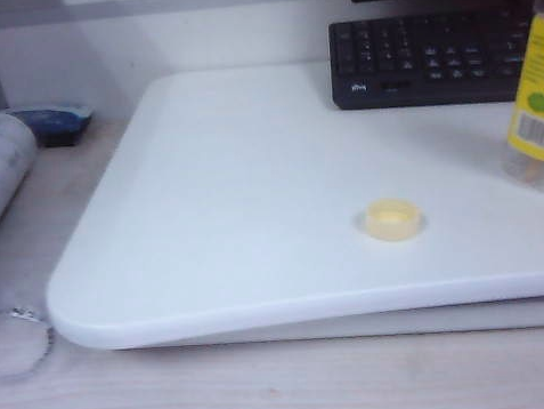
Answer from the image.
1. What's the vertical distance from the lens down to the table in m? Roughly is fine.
It's 0.25 m up.
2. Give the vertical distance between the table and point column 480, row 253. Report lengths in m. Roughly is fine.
Its height is 0.06 m.
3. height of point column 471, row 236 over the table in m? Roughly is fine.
It's 0.06 m up.
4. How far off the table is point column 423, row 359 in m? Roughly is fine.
Its height is 0.00 m.
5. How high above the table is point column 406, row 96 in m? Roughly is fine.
Its height is 0.07 m.
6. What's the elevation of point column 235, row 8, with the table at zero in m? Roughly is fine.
It's 0.13 m up.
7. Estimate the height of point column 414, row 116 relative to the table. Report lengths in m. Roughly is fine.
Its height is 0.06 m.
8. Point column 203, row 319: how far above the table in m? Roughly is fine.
It's 0.05 m up.
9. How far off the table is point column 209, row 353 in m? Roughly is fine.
It's 0.00 m up.
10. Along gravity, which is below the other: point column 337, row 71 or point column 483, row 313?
It's point column 483, row 313.
